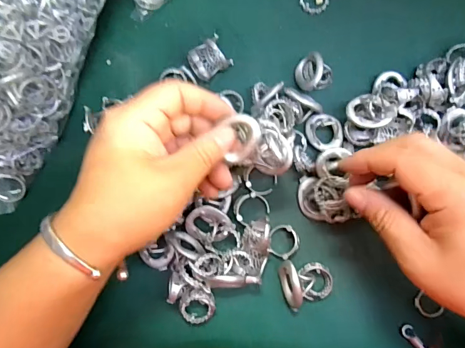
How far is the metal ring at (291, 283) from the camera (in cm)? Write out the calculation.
Edges: (284, 261), (297, 310)
True size ≈ 3.9 cm
Apparent size = √((297 − 284)² + (310 − 261)²) = 51 px
Focal length ≈ 390 px
Depth = focal length × true size / apparent size = 390 × 3.9 / 51 = 29.8 cm
